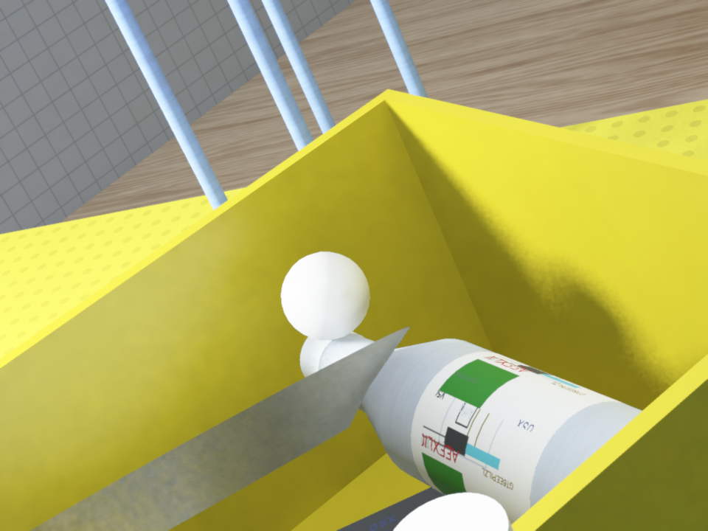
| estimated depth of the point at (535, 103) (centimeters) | 287.0 |
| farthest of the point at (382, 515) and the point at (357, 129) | point at (357, 129) |
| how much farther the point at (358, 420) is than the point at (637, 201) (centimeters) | 16.0 |
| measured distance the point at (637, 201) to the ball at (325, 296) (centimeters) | 14.2 |
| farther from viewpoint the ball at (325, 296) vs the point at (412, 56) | point at (412, 56) |
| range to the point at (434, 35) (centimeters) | 337.1 |
